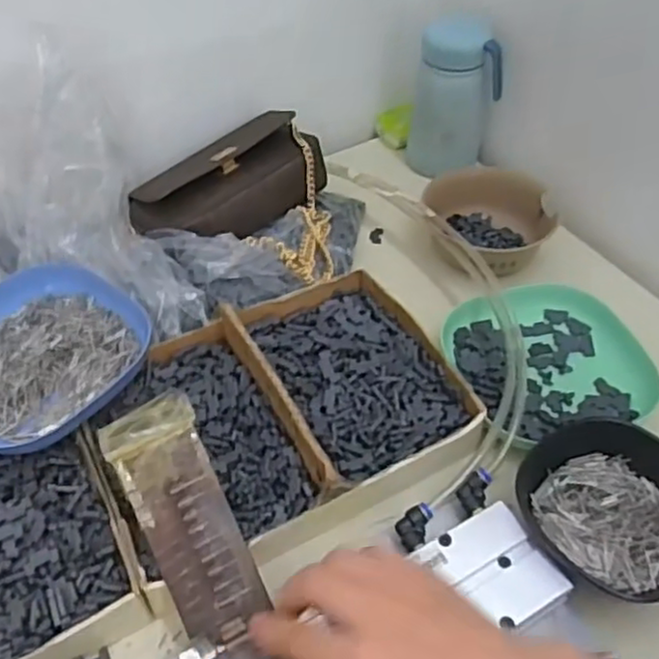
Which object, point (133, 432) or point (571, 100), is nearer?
point (133, 432)

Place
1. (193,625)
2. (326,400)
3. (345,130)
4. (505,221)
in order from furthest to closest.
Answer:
1. (345,130)
2. (505,221)
3. (326,400)
4. (193,625)

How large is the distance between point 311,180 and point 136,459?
0.308 m

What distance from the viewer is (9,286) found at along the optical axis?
0.497m

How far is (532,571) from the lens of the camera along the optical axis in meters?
0.407

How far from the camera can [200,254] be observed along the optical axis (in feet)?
1.807

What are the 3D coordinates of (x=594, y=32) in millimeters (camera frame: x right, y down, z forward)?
(231, -260, 602)

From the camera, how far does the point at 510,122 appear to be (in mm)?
710

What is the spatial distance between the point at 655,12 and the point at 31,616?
60.3cm

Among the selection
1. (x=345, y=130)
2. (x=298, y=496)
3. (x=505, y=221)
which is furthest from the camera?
(x=345, y=130)

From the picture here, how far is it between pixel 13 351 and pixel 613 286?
47.0 cm

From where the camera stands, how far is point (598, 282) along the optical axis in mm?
591

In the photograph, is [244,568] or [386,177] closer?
[244,568]

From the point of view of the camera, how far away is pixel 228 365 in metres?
0.500

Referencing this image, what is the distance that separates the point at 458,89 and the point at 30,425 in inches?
18.15

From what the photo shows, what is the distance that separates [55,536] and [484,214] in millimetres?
452

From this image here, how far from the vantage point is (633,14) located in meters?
0.563

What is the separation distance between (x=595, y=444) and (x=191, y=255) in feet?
1.067

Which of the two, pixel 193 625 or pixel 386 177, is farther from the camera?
pixel 386 177

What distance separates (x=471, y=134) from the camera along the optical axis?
676mm

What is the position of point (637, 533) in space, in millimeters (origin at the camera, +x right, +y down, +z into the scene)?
(182, 121, 429)

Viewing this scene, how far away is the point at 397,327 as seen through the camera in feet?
1.744

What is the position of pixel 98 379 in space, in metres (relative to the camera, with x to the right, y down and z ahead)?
(-0.159, 0.034, 0.476)
